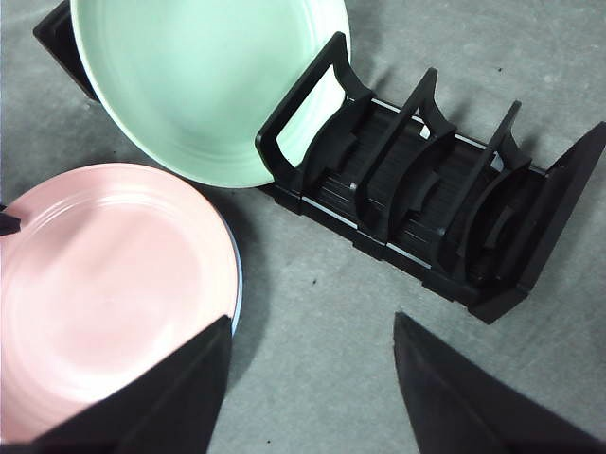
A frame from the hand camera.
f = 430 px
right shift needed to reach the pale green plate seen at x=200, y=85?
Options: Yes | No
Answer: No
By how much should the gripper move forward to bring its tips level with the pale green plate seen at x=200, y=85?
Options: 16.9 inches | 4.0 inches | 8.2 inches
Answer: 8.2 inches
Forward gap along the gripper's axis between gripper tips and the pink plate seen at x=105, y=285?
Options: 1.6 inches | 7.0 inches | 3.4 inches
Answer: 7.0 inches
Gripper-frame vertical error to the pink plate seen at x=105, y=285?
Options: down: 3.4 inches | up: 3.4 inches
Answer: down: 3.4 inches
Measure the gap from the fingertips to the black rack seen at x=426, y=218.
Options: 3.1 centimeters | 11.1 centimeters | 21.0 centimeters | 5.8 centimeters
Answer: 21.0 centimeters
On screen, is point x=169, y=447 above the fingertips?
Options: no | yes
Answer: no
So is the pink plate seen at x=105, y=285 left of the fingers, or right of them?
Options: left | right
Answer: left
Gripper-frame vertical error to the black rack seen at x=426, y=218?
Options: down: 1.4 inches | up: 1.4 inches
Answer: down: 1.4 inches
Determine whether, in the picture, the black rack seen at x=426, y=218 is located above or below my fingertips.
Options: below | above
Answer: above
